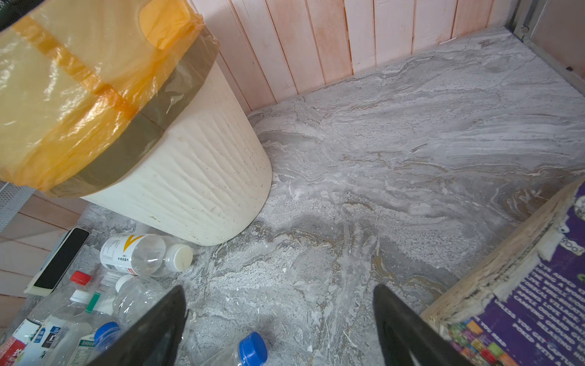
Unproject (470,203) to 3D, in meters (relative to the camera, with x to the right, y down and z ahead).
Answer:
(0.223, 0.026, 0.236)

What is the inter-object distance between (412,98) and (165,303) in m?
0.422

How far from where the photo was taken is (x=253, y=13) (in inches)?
16.45

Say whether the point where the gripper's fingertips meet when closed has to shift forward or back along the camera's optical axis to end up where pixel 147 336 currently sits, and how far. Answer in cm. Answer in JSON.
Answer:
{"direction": "back", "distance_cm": 2.7}

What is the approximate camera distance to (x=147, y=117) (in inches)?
7.05

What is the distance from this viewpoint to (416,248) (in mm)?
235

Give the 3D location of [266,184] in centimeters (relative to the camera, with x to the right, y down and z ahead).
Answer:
(-2.0, 0.9, 35.7)

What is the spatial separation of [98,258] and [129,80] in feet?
1.692

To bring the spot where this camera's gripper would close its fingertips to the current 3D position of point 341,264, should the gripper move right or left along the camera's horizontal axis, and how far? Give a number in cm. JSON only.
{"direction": "right", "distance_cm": 8.1}

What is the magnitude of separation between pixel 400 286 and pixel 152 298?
1.060 feet

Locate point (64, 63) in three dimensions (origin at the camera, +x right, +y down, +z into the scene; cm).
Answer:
(-14.2, -7.3, 13.6)

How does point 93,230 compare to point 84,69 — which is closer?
point 84,69

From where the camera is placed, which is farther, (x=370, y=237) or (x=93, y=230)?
(x=93, y=230)

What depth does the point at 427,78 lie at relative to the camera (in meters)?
0.359

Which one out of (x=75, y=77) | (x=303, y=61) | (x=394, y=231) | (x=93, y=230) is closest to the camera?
(x=75, y=77)

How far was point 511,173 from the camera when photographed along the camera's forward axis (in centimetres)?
23.5

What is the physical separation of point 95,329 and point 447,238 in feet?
1.747

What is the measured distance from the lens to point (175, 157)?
216 millimetres

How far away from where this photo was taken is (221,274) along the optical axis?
32.3 cm

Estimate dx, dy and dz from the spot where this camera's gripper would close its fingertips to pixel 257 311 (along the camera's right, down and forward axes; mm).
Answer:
(-26, 114, 177)

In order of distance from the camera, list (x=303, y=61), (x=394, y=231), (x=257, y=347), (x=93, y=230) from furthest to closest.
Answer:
(x=93, y=230), (x=303, y=61), (x=394, y=231), (x=257, y=347)

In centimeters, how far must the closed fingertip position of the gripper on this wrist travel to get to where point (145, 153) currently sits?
17.3

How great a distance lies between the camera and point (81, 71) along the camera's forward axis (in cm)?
14.3

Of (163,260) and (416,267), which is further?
(163,260)

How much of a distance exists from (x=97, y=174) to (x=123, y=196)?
0.039 m

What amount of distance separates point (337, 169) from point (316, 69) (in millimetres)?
272

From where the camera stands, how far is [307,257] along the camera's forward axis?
281 mm
